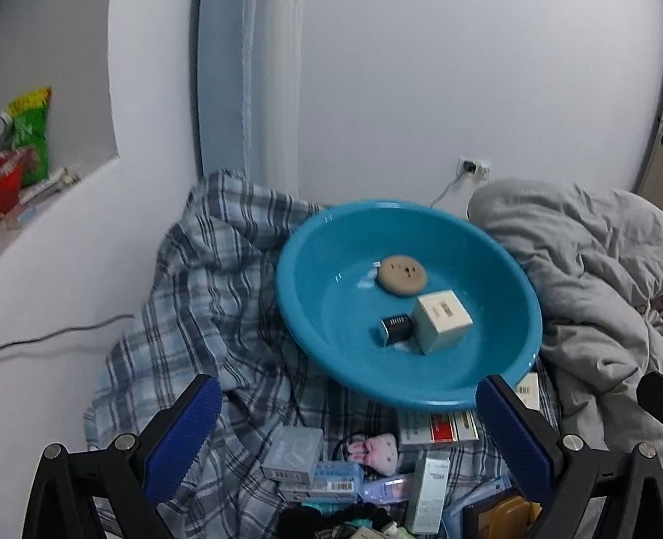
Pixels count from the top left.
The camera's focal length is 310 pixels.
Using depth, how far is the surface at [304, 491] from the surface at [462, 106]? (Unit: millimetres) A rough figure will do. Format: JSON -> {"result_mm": 1431}
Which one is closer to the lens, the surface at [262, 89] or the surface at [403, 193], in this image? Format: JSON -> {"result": "surface at [262, 89]"}
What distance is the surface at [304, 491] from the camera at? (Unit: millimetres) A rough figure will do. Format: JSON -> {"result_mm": 228}
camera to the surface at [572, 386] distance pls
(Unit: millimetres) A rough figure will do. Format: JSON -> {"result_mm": 272}
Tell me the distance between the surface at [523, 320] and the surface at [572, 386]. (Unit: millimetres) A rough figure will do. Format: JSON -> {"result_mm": 114}
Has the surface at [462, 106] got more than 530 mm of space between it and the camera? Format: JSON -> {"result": true}
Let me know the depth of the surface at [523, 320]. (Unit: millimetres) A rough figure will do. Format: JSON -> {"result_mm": 341}
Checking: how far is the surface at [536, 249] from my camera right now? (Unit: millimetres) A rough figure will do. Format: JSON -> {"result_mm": 389}
